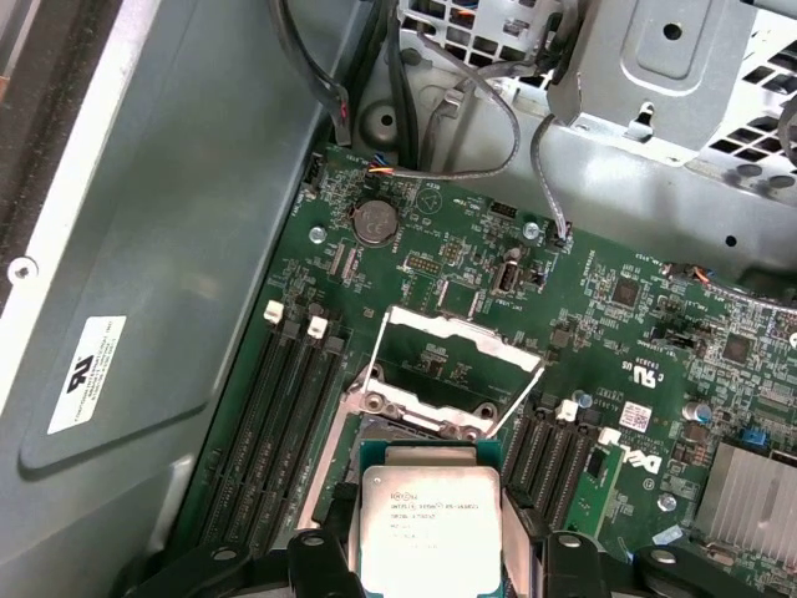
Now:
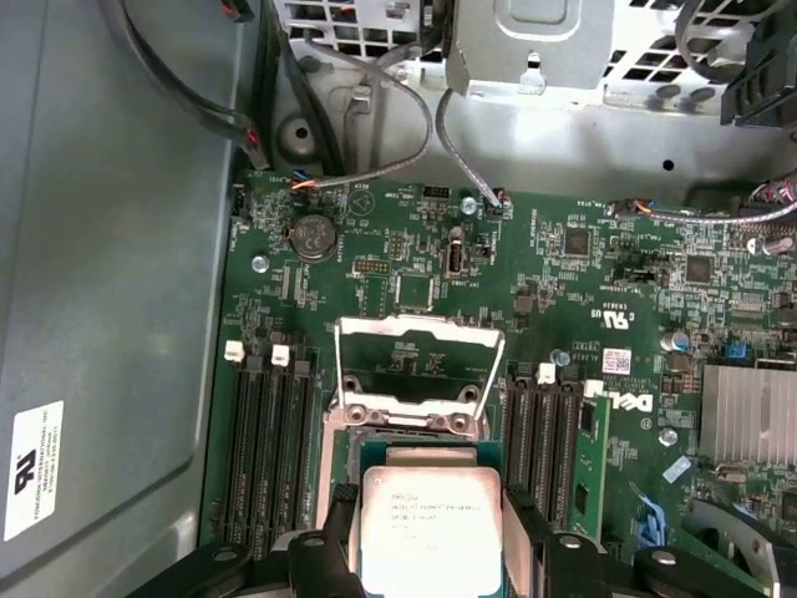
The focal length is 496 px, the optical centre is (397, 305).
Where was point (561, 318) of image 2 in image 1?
[592, 361]
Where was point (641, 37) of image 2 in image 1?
[743, 113]
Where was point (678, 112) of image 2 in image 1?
[752, 193]
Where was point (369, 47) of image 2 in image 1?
[474, 55]
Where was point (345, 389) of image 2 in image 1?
[371, 375]
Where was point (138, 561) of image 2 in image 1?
[136, 488]
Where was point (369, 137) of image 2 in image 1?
[449, 141]
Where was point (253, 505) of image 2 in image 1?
[252, 464]
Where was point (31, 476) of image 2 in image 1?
[83, 380]
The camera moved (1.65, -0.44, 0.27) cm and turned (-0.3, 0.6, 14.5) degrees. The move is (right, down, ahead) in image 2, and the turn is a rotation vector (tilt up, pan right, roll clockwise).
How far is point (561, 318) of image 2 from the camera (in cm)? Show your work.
Match in image 1: (592, 361)
Lens distortion: small
Without the rotation = (592, 361) rotated by (0.3, -0.6, -14.5) degrees = (593, 308)
Parallax in x = 593 - 561 = 32 px
Pixels from centre = 593 - 397 = 196 px
Depth = (focal length * move right - pixels from centre * move ahead) / parallax = (496 * 1.65 - 196 * 0.27) / 32 = (818.4 - 52.92) / 32 = 765.48 / 32 = 23.9 cm
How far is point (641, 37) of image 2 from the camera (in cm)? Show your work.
Match in image 1: (743, 113)
Lens distortion: small
Without the rotation = (743, 113) rotated by (0.3, -0.6, -14.5) degrees = (677, 32)
Parallax in x = 677 - 641 = 36 px
Pixels from centre = 677 - 397 = 280 px
Depth = (focal length * move right - pixels from centre * move ahead) / parallax = (496 * 1.65 - 280 * 0.27) / 36 = (818.4 - 75.6) / 36 = 742.8 / 36 = 20.6 cm
